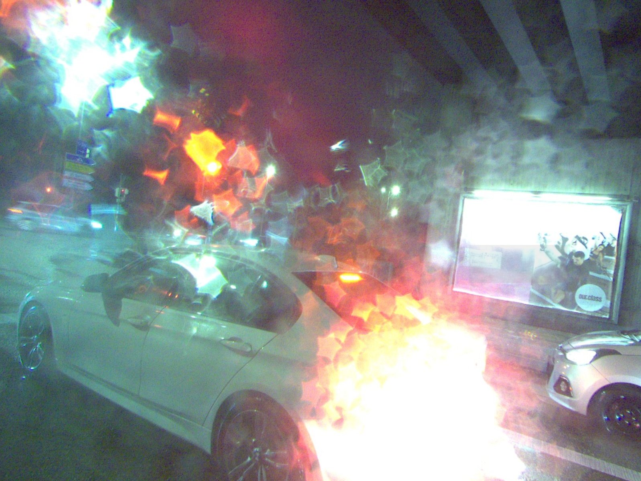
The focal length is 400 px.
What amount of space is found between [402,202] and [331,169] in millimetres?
9376

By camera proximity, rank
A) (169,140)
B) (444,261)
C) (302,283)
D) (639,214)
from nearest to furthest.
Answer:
1. (302,283)
2. (639,214)
3. (444,261)
4. (169,140)

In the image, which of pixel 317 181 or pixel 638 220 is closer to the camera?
pixel 638 220

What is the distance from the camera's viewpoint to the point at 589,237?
902cm

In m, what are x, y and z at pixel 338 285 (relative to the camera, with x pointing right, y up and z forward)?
(0.13, -0.31, 2.84)

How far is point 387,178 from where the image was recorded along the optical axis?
3571cm

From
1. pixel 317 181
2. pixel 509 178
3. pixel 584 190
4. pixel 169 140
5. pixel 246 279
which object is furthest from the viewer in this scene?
pixel 169 140

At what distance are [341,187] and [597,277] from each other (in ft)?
75.5

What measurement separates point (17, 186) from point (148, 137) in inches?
642

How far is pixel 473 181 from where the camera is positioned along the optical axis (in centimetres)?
1065

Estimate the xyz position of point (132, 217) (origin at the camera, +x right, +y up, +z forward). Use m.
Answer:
(-23.62, 2.77, 51.19)

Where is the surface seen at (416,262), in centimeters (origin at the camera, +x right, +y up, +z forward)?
(337, -74, 1372)

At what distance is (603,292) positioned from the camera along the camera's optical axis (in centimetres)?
880

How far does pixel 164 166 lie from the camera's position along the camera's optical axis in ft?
136

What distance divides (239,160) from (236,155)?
0.81m

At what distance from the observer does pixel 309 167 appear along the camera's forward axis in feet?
96.9

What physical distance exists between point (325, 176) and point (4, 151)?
4043 centimetres

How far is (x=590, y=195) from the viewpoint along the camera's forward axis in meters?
8.57

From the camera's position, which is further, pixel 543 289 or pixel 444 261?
pixel 444 261

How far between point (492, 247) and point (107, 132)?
82.2 ft

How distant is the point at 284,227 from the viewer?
72.7 m

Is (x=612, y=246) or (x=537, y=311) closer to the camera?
(x=612, y=246)

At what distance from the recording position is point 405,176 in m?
36.8
